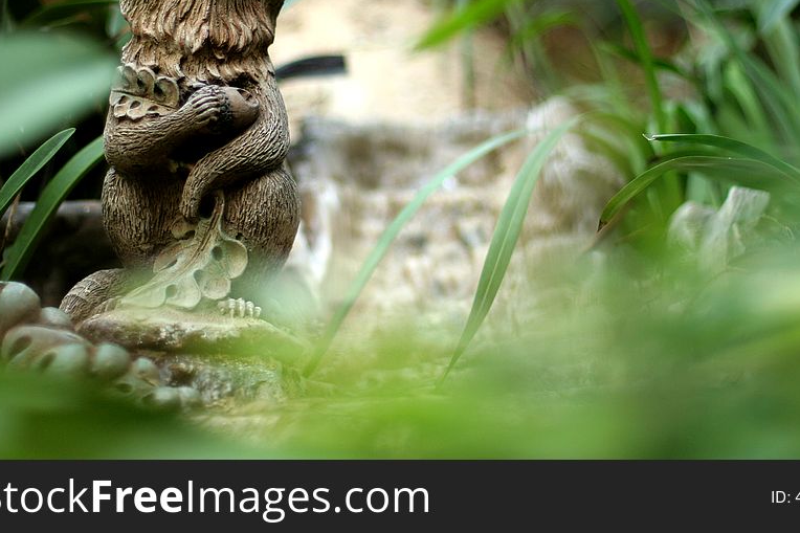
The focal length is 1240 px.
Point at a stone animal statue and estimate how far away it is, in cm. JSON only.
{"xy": [196, 125], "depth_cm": 102.3}
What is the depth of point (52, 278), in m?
1.242
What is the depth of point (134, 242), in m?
1.075
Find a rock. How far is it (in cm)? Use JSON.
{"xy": [192, 334], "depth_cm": 94.8}
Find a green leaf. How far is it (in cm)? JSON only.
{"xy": [506, 239], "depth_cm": 103.2}
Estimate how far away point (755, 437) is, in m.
0.482
